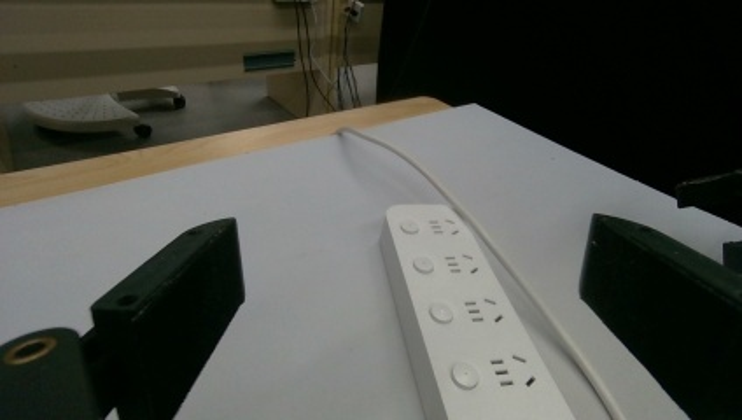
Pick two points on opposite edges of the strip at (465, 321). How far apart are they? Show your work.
Actual span ≈ 7.5 cm
Endpoints: (407, 354), (507, 299)
Apparent span = √((507 − 407)² + (354 − 299)²) = 114 px
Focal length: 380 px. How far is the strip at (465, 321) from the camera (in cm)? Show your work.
Depth = focal length × actual span / apparent span = 380 × 7.5 / 114 = 25.0 cm
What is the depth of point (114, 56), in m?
1.141
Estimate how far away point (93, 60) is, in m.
1.118
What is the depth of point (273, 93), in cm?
194.5
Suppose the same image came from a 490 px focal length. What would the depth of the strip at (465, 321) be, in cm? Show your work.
Depth = focal length × actual span / apparent span = 490 × 7.5 / 114 = 32.2 cm
